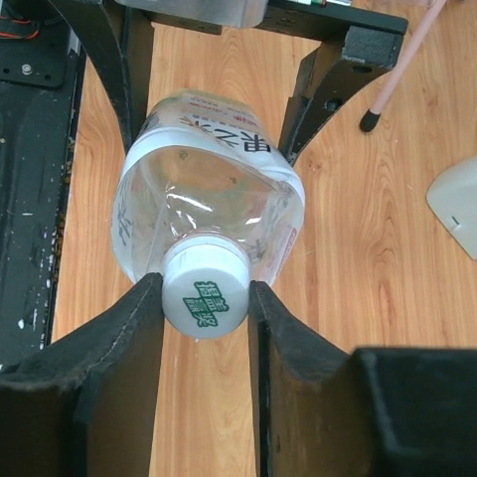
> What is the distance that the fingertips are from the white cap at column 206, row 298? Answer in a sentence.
The white cap at column 206, row 298 sits 0.9 centimetres from the gripper's fingertips.
